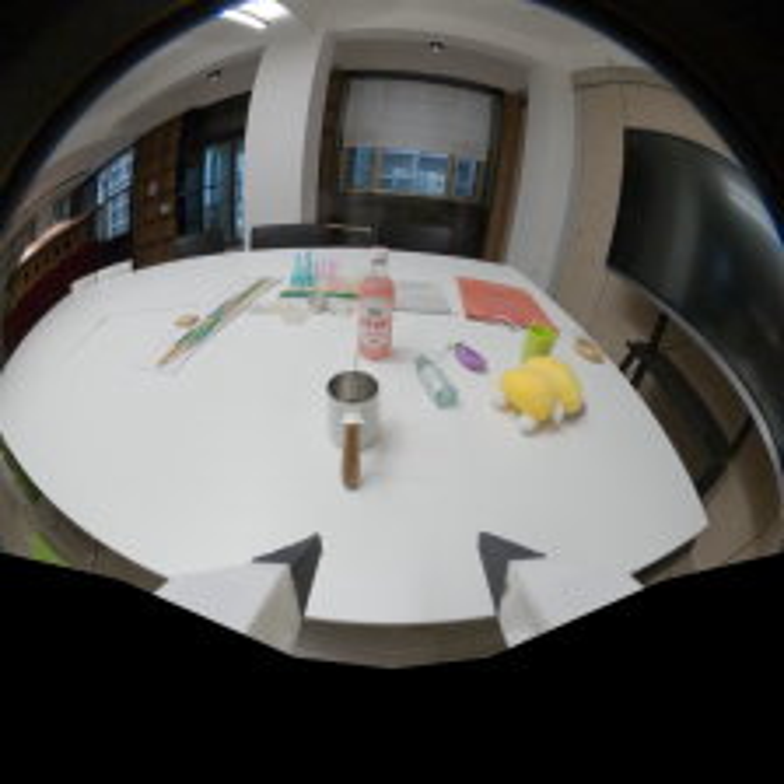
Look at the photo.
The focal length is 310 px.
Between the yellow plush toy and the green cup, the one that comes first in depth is the yellow plush toy.
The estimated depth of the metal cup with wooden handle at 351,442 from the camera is 35.2 centimetres.
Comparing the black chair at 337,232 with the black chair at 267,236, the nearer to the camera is the black chair at 267,236.
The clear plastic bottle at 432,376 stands 4.1 centimetres high.
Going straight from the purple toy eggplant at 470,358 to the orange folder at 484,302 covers 38.6 centimetres.
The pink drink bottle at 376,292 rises 20.0 centimetres from the work surface.
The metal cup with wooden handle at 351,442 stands 9.2 centimetres high.
